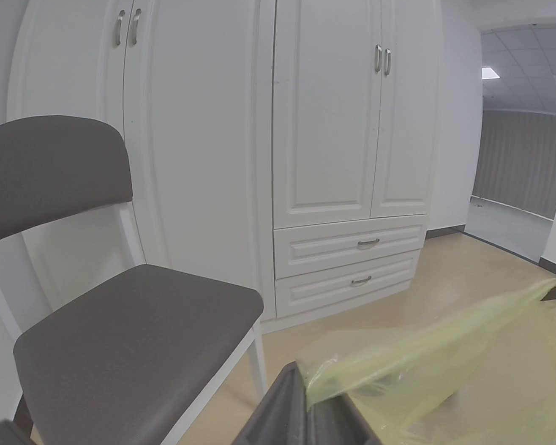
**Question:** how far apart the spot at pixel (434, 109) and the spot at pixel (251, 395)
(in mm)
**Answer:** 1328 millimeters

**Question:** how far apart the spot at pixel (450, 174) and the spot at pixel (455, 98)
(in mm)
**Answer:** 717 millimeters

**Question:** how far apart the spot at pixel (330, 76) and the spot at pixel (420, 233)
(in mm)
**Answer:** 815 millimeters

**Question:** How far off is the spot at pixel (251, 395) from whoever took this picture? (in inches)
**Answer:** 21.9 inches

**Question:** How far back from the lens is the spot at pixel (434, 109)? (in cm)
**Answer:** 78.2 centimeters

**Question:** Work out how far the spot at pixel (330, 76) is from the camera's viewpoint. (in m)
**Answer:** 0.622 meters

